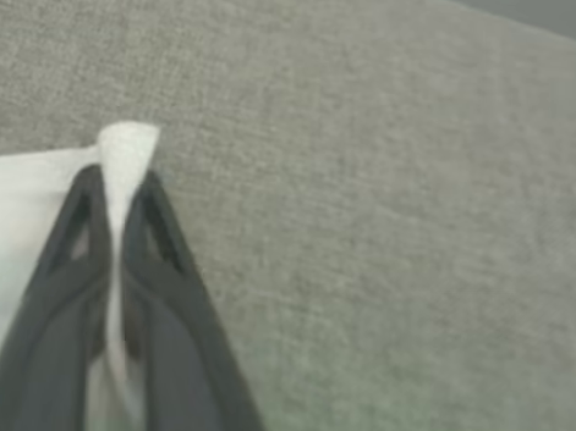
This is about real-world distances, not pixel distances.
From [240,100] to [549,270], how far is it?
0.070m

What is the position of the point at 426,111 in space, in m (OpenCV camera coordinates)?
(0.029, -0.023, 0.143)

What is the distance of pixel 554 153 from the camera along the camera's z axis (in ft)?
0.499

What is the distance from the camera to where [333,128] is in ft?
0.436

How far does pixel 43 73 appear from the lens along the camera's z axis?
11.1 centimetres

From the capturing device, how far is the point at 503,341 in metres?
0.126

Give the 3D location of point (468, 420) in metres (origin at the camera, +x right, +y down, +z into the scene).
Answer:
(0.029, 0.034, 0.116)

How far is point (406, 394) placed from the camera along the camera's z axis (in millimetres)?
114

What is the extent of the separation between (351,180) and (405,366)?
3.7 cm

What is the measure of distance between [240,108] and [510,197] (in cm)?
6.0

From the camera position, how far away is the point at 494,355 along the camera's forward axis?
12.4cm

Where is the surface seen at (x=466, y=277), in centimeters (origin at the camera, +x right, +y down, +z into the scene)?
(3.3, 1.1, 12.9)

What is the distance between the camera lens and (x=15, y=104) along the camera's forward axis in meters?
0.106

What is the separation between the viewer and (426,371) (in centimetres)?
11.7

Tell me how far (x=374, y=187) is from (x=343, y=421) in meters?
0.047

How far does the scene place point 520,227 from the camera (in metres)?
0.140
